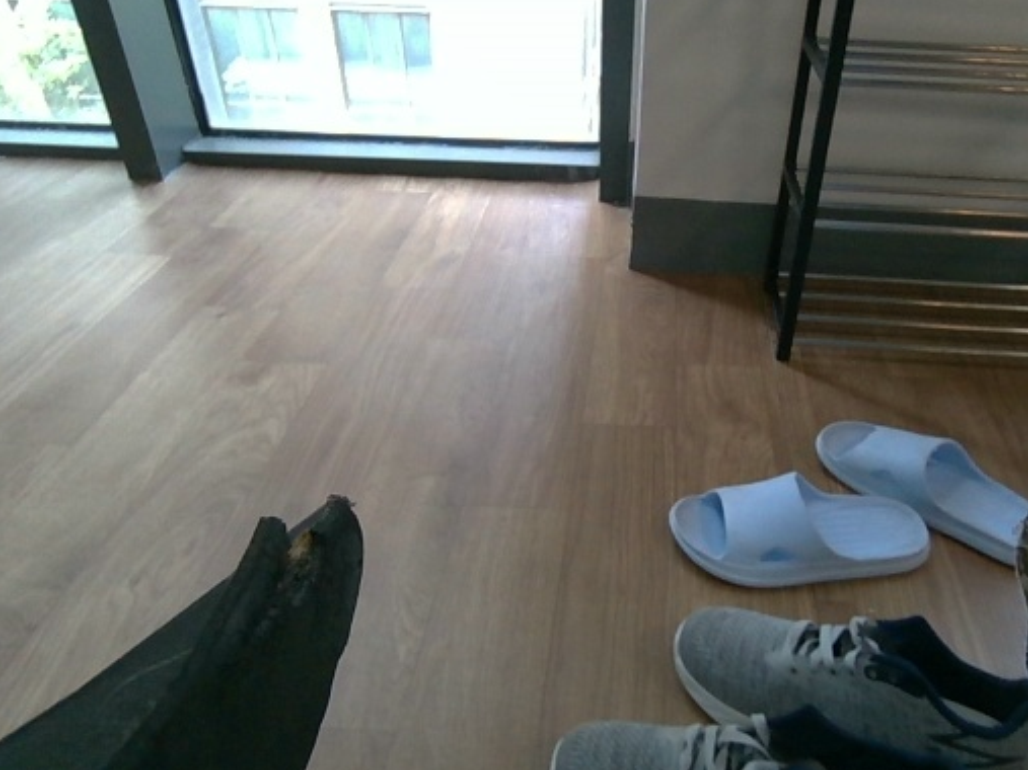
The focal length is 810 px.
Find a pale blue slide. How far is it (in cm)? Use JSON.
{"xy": [931, 475], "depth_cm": 78.1}
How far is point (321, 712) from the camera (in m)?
0.090
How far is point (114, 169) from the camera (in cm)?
160.3
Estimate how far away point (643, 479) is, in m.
0.824
